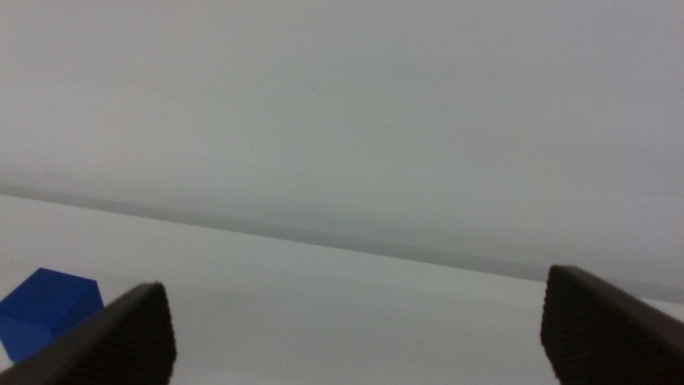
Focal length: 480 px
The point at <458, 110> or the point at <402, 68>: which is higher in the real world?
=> point at <402, 68>
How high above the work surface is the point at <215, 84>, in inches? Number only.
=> 7.4
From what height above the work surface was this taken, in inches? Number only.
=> 15.8
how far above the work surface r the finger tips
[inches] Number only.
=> 12.3
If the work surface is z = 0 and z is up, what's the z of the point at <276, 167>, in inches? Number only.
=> 3.2
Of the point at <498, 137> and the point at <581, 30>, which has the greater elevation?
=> point at <581, 30>
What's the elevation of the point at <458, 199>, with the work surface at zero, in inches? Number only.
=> 3.2
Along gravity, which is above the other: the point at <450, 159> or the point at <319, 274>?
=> point at <450, 159>
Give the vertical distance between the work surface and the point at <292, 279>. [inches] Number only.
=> 0.0
